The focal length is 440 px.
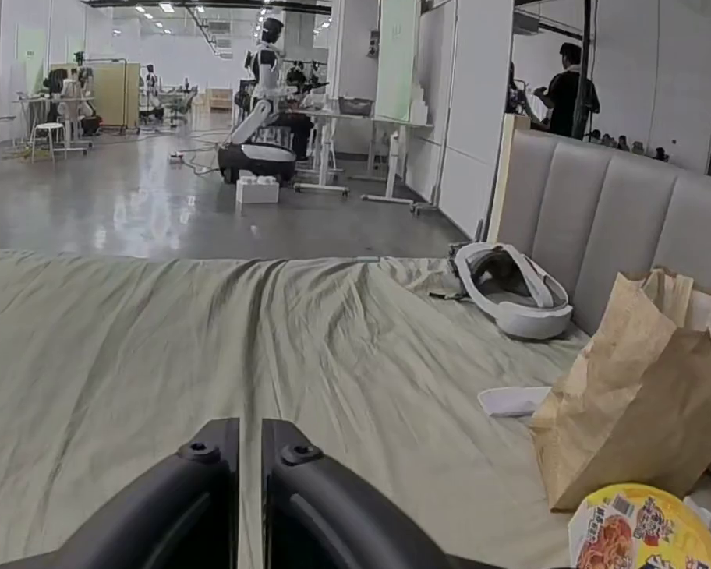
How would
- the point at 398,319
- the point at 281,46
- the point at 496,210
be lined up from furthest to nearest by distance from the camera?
1. the point at 281,46
2. the point at 496,210
3. the point at 398,319

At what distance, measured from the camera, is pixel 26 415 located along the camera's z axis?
40.8cm

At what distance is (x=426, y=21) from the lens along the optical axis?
3.640 meters

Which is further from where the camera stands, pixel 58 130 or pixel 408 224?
pixel 58 130

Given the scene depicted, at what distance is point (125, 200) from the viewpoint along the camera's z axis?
318.5cm

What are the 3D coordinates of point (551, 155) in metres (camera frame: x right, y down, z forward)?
(0.437, -0.264, 0.897)

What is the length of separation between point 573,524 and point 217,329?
1.832 feet

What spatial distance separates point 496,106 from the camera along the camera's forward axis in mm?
2536

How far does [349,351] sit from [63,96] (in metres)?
6.016

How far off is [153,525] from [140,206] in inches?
135.90

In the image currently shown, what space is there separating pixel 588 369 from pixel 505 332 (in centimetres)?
36.3

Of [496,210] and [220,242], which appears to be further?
[220,242]

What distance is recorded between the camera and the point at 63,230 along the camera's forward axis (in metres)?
2.453

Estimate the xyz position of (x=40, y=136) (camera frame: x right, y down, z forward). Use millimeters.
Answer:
(-4074, -1927, 4561)

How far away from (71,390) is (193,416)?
6.49 inches

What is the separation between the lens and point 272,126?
440.1 cm

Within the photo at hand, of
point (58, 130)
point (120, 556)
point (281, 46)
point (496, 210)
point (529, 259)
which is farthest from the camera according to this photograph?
point (58, 130)

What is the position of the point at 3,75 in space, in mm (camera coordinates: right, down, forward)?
(-4950, -3008, 4475)

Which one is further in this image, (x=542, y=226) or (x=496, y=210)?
(x=496, y=210)

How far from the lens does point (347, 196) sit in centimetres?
389.3

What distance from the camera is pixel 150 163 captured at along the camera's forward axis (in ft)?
14.630

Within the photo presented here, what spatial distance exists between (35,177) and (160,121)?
8.978 ft

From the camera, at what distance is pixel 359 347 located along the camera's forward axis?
2.293ft
